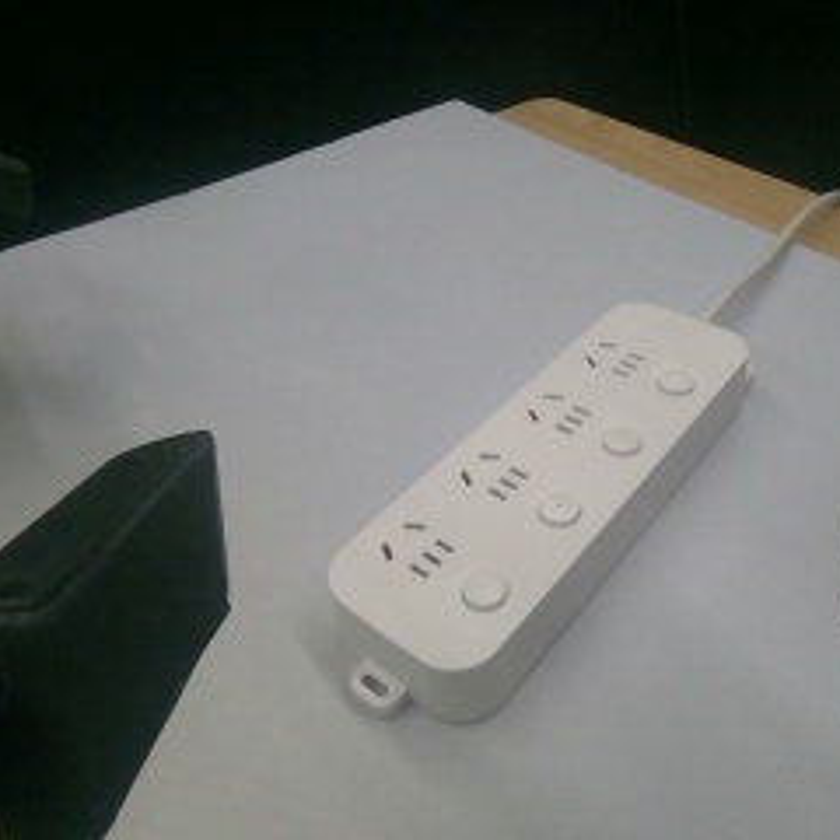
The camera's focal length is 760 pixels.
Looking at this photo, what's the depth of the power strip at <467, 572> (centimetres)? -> 24.4
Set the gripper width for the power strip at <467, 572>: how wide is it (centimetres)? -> 7.0
